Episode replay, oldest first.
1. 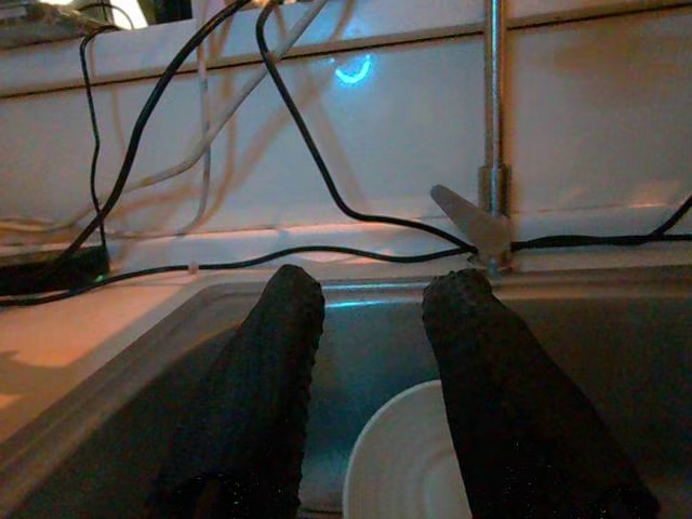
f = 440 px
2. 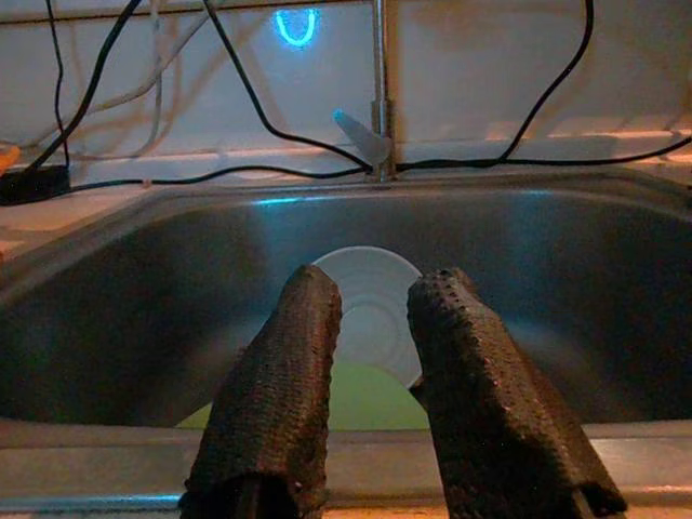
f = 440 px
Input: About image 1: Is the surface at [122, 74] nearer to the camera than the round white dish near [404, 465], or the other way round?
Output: round white dish near [404, 465]
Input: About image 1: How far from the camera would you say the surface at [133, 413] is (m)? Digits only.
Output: 0.254
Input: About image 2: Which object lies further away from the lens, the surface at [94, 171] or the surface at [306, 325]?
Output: surface at [94, 171]
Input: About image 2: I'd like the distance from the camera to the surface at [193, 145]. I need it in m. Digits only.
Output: 0.557
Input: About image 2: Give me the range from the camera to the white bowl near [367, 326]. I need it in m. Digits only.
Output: 0.465
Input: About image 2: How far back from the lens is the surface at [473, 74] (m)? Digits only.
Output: 0.510
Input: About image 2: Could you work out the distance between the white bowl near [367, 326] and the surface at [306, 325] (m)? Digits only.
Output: 0.394
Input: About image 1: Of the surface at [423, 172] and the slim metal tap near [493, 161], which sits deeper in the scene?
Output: surface at [423, 172]
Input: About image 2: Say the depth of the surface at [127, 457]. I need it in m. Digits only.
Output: 0.123
